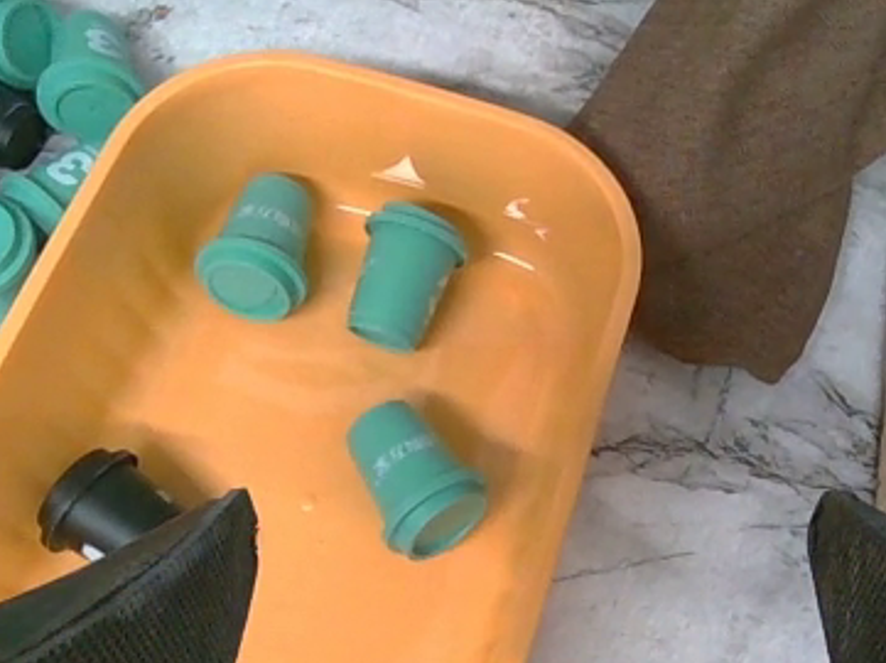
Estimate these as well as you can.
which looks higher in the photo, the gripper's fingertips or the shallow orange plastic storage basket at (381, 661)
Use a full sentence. In the photo, the gripper's fingertips appear higher than the shallow orange plastic storage basket at (381, 661).
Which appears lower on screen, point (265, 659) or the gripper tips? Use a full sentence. In the picture, point (265, 659) appears lower than the gripper tips.
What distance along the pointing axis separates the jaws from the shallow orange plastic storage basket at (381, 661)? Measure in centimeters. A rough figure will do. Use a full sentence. Looking down the gripper's axis, the fingertips are behind the shallow orange plastic storage basket by 5 centimetres.
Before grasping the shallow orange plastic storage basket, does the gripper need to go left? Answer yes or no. yes
